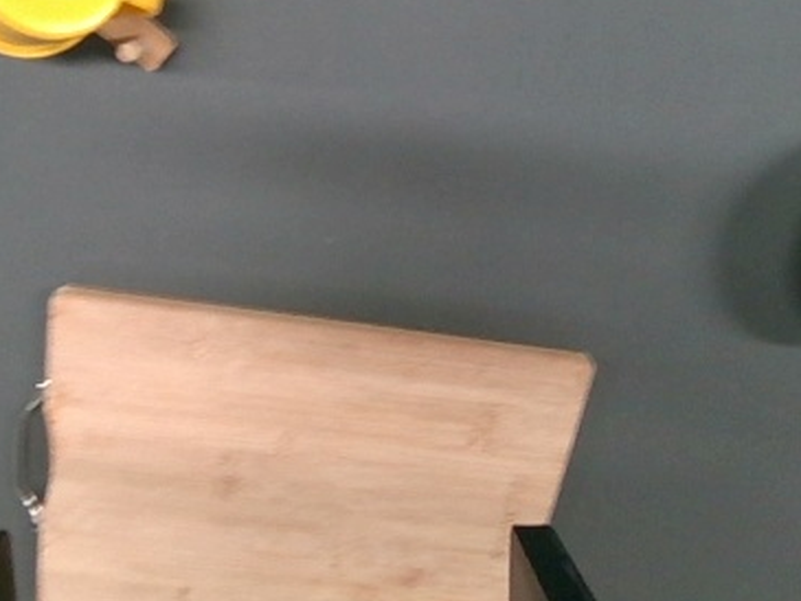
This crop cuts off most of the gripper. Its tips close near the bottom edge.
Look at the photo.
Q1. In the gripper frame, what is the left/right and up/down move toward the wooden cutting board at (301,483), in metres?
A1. 0.001 left / 0.116 down

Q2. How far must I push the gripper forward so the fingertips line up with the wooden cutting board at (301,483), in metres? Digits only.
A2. 0.379

